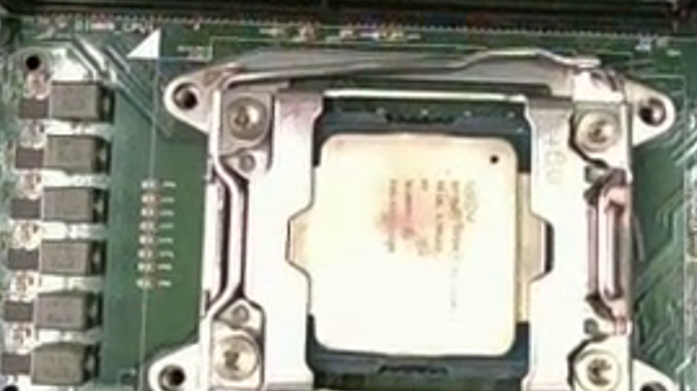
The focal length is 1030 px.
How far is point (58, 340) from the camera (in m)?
0.202
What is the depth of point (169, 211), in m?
0.206
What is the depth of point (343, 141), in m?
0.200
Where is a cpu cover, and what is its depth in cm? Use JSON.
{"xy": [239, 255], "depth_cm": 20.0}
